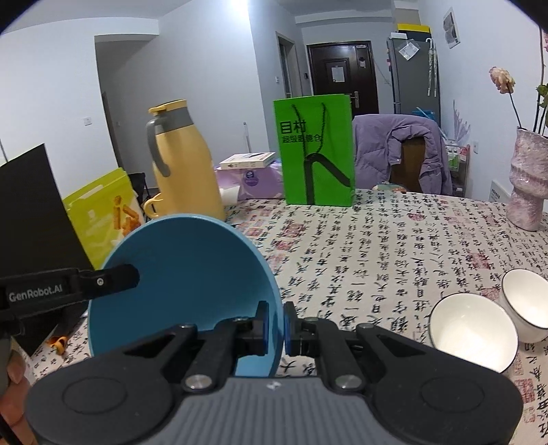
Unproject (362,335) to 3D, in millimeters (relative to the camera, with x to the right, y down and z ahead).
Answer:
(31, 31, 82)

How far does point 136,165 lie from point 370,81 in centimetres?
439.5

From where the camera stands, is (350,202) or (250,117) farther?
(250,117)

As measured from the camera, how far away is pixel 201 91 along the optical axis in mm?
2665

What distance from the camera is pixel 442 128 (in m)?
2.178

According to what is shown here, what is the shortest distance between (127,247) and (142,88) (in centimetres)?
401.7

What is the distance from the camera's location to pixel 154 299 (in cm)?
18.0

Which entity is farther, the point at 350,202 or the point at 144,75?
the point at 144,75

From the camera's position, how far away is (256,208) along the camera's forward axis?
26.78 inches

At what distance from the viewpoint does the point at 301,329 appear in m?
0.100

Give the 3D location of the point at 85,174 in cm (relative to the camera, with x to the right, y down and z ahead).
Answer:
(-195.4, -75.4, 202.3)

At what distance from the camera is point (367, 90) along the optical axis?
381.9 cm

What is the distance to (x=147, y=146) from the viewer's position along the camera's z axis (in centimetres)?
338.7

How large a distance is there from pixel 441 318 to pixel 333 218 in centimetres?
36.4

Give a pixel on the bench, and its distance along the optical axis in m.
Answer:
(393, 246), 0.444 m

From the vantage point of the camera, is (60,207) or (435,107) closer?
(60,207)

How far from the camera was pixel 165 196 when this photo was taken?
546 mm

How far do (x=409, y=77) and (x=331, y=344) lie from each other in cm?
325.6
